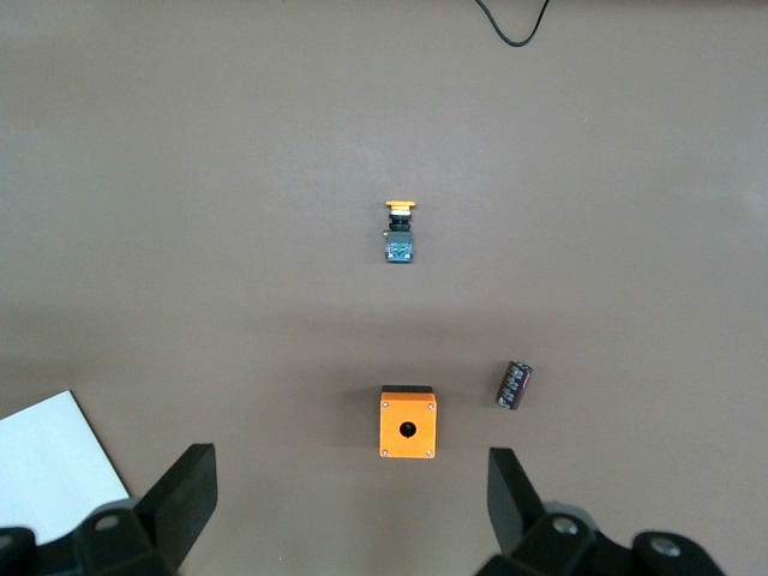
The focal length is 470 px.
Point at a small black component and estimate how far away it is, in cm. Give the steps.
Location: (519, 372)
Opposite edges: (505, 407), (522, 364)
Apparent size = √((522 - 505)² + (407 - 364)²) = 46 px
Actual size ≈ 6.5 cm
Depth = focal length × actual size / apparent size = 470 × 6.5 / 46 = 66.4 cm
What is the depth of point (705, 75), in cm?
60.1
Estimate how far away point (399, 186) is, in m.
0.627
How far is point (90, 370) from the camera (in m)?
0.669
